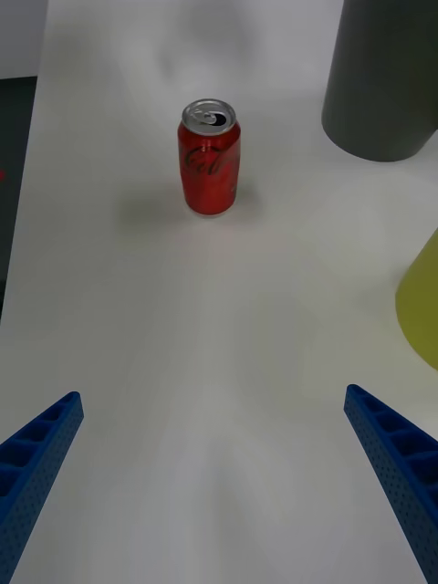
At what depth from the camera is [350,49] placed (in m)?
0.421

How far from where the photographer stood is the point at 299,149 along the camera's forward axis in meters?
0.520

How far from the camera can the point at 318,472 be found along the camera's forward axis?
323mm

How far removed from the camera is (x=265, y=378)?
1.187 feet

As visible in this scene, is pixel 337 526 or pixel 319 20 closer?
pixel 337 526

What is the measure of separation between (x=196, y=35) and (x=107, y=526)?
2.501 feet

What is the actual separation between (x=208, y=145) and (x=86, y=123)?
26.9 cm

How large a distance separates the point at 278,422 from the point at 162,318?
0.158m

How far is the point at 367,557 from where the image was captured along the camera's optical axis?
29.5 cm

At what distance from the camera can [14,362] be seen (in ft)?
1.153

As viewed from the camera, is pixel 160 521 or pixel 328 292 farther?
pixel 328 292

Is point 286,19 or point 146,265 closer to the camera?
point 146,265

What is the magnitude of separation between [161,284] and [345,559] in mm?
307

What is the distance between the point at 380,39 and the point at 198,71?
316 millimetres

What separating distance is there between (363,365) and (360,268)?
120 millimetres

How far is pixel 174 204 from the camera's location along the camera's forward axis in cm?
46.1

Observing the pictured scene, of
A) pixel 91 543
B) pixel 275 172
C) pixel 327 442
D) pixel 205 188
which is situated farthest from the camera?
pixel 275 172

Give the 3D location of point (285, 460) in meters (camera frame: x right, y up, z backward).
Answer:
(0.064, -0.152, -0.327)

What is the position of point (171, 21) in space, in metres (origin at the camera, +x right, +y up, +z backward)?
(-0.083, 0.517, -0.669)

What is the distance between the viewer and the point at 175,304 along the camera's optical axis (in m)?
0.395

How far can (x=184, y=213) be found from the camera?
455mm

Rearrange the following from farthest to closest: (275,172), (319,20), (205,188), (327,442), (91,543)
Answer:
(319,20) > (275,172) > (205,188) > (327,442) > (91,543)

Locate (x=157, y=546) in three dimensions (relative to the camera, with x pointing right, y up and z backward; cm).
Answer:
(-4.8, -20.7, -29.1)
